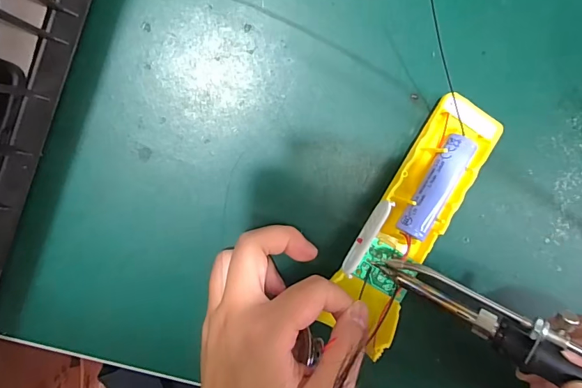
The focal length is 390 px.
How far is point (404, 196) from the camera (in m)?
0.22
